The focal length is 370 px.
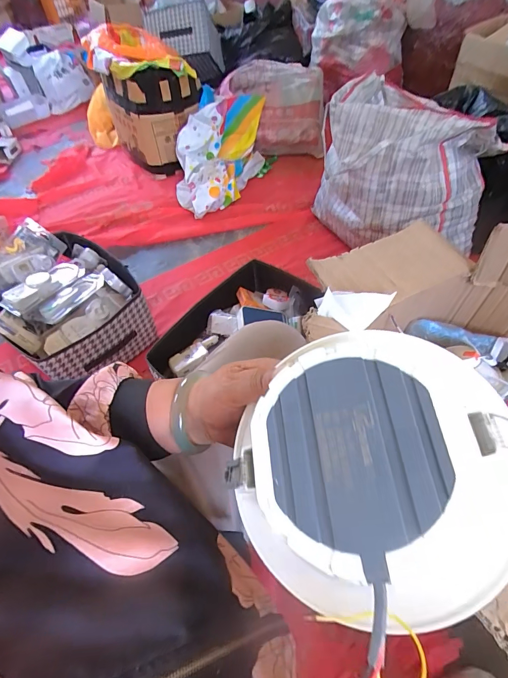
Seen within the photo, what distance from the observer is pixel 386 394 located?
189 mm

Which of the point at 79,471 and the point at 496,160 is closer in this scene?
the point at 79,471

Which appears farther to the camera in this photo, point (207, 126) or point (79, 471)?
point (207, 126)

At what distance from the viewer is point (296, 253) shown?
1.29 m

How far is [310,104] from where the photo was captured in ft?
4.86

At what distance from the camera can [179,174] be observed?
1.70 metres

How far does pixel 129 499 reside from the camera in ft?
0.82

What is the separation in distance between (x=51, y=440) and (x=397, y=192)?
0.99 metres

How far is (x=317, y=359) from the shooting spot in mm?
208

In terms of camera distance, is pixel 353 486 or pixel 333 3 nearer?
pixel 353 486

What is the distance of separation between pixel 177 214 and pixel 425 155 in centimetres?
95.2

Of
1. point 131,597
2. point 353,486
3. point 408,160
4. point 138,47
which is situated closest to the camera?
point 353,486

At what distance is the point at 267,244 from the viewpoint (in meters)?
1.35

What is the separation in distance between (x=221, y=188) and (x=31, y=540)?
135.1 centimetres

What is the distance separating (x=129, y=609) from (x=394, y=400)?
18.4cm

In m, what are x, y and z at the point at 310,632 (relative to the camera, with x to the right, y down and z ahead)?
(0.067, 0.344, 0.429)

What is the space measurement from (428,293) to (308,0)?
196.9 cm

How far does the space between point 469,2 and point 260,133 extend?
1040mm

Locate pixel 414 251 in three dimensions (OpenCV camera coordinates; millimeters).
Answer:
(311, -169, 706)

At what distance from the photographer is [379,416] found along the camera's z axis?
185 millimetres

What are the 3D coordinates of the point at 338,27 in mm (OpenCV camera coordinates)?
(362, -1342, 1573)

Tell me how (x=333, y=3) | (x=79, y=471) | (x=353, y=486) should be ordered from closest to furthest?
(x=353, y=486) < (x=79, y=471) < (x=333, y=3)

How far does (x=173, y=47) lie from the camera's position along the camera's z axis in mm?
2016
